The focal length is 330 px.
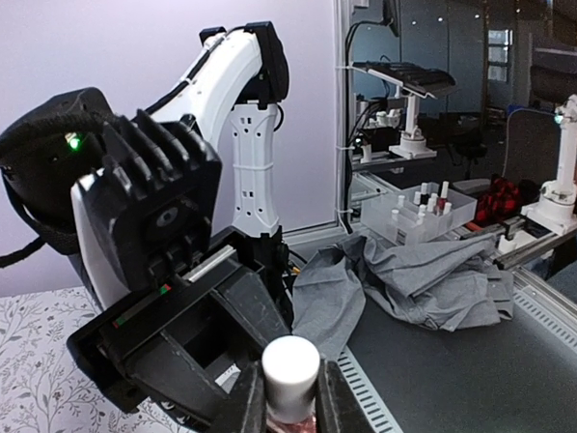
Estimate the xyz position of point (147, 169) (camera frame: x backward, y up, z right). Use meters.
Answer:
(-0.068, 0.010, -0.031)

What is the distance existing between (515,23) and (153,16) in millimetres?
4981

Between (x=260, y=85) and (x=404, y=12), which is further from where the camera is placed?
(x=404, y=12)

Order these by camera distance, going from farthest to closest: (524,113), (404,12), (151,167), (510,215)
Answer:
(404,12) > (524,113) > (510,215) > (151,167)

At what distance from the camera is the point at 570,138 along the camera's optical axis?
601 mm

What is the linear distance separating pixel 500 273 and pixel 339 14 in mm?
633

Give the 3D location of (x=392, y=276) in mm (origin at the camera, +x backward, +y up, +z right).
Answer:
(-525, -101, 173)

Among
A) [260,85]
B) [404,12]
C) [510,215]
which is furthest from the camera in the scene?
[404,12]

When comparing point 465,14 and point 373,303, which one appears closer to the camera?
point 373,303

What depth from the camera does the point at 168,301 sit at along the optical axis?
12.9 cm

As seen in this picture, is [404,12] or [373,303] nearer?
[373,303]

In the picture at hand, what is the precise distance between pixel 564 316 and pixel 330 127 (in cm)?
63.5

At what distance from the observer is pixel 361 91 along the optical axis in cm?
71.2

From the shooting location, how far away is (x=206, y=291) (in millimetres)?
134

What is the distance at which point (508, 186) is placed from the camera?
1.217m

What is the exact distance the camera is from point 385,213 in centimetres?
75.1

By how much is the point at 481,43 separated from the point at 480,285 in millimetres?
4584

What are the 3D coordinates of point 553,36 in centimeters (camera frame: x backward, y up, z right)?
(-297.4, 240.9, 359.6)

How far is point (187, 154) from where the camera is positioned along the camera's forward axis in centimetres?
7.4

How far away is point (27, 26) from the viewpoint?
1.403ft

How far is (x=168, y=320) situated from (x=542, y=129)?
5.326ft

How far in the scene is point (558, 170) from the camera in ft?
2.177

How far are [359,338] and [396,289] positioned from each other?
0.340 feet
